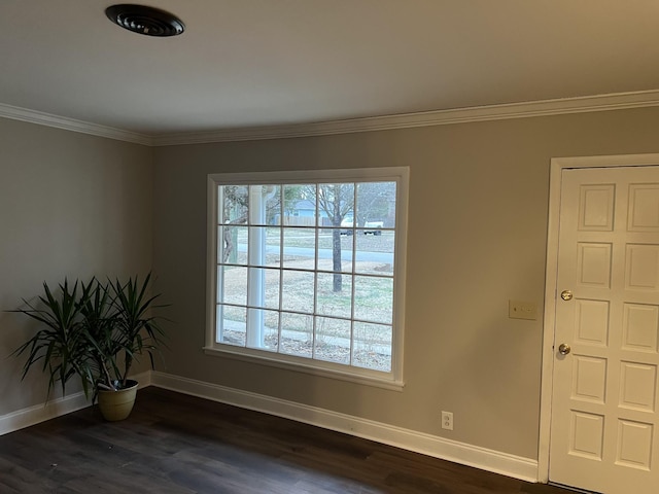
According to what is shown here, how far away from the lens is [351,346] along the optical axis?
357 centimetres

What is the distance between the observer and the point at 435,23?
5.79ft

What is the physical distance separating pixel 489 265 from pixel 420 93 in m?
1.17

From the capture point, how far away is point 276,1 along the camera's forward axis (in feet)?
5.33

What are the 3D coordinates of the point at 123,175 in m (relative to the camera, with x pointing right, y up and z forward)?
(-1.83, 0.63, 4.17)

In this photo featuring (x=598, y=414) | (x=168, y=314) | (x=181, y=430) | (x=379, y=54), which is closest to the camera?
(x=379, y=54)

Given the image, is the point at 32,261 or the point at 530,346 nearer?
the point at 530,346

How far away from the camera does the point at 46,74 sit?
2.52m

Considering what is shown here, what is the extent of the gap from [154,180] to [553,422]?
3779mm

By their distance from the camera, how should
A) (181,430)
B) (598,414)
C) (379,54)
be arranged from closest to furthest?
(379,54)
(598,414)
(181,430)

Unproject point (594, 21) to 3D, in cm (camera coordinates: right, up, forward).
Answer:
(97, 83, 172)

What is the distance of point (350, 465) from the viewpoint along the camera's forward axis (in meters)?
3.04

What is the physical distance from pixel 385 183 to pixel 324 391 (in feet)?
5.41

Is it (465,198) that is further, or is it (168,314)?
(168,314)

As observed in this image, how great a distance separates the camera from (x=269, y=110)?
3.20 m

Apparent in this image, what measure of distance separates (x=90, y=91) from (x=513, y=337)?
300cm

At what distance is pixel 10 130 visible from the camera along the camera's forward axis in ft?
11.0

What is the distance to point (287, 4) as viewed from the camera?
1.64m

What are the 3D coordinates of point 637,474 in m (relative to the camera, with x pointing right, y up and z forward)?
(1.75, -1.30, 2.67)

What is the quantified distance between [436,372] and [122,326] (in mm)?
2415

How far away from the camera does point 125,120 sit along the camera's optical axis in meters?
3.66

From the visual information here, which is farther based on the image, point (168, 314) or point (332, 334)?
point (168, 314)

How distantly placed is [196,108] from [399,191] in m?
1.50
